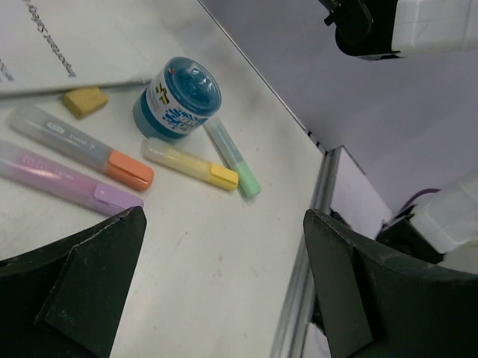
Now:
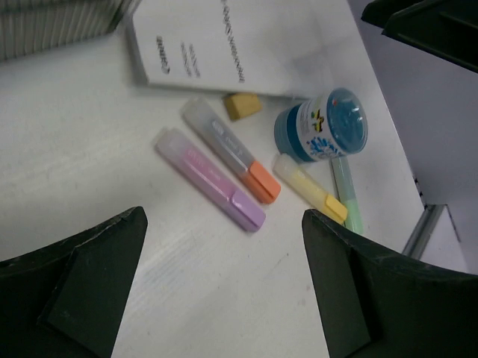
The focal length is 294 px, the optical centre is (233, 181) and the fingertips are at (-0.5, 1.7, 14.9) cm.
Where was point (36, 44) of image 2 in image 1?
out of view
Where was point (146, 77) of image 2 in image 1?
out of view
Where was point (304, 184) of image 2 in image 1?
[182, 161]
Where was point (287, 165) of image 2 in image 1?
[154, 147]
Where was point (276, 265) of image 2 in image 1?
[176, 246]
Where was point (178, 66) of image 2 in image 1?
out of view
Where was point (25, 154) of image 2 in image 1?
out of view
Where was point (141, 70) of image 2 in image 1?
out of view
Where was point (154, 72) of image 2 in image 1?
out of view
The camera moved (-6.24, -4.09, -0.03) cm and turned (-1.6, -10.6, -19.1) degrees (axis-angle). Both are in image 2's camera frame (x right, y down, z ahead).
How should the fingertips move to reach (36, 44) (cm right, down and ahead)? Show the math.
Match in image 1: out of view, so can't triangulate
Depth by eye ≈ 17.6 cm
Right of the camera ≈ -12.0 cm
Down from the camera ≈ -8.4 cm
Offset = (right, down, depth) − fingertips = (-12.0, -8.4, 17.6) − (-0.5, 1.7, 14.9) = (-11.5, -10.1, 2.7) cm
Between the fingers? no
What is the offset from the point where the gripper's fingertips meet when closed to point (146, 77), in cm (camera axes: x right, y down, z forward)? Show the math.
Match in image 1: out of view, so can't triangulate
Depth by eye ≈ 21.7 cm
Right of the camera = (x − centre x) × depth / focal length = (146 − 233) × 21.7 / 294 = -6.4 cm
Down from the camera = (y − centre y) × depth / focal length = (77 − 181) × 21.7 / 294 = -7.7 cm
Offset = (right, down, depth) − fingertips = (-6.4, -7.7, 21.7) − (-0.5, 1.7, 14.9) = (-5.9, -9.4, 6.8) cm
Between the fingers? no
